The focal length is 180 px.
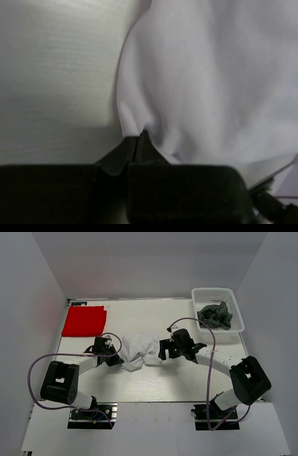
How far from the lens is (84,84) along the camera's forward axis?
112 mm

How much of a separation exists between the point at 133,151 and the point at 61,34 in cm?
7.2

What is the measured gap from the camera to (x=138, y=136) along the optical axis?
0.126 meters

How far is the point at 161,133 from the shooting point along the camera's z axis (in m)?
0.138

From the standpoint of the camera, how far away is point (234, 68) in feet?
0.372

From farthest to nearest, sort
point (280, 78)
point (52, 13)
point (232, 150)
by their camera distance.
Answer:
point (232, 150), point (280, 78), point (52, 13)

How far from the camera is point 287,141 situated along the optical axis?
5.53 inches

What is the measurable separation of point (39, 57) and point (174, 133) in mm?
96

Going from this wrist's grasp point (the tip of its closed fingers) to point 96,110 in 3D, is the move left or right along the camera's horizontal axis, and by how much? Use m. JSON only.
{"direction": "left", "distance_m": 0.028}

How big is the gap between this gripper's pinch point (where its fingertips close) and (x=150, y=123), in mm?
20

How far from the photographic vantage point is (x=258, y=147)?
140 millimetres

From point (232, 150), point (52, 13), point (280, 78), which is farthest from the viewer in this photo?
point (232, 150)

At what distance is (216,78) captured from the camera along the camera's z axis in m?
0.119

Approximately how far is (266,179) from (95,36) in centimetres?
62.8

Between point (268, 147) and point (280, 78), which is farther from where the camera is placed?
point (268, 147)

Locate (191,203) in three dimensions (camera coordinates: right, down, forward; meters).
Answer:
(0.007, 0.015, 0.030)

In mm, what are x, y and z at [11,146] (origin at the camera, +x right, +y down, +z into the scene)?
(-78, 19, 105)

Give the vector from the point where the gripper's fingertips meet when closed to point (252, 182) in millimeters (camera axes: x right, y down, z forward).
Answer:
(259, 146, 280)

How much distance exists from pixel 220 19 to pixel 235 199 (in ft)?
0.348

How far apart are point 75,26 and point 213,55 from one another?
8.2 centimetres

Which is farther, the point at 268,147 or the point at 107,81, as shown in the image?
the point at 268,147

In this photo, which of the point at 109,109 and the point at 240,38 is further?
the point at 109,109

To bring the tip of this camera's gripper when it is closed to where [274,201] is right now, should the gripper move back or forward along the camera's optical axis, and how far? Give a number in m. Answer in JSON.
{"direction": "forward", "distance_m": 0.336}

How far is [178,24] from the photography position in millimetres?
106

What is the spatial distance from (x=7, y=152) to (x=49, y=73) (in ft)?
0.175

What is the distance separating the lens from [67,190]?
0.031m

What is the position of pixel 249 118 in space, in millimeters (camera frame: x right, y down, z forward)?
(71, 3, 124)
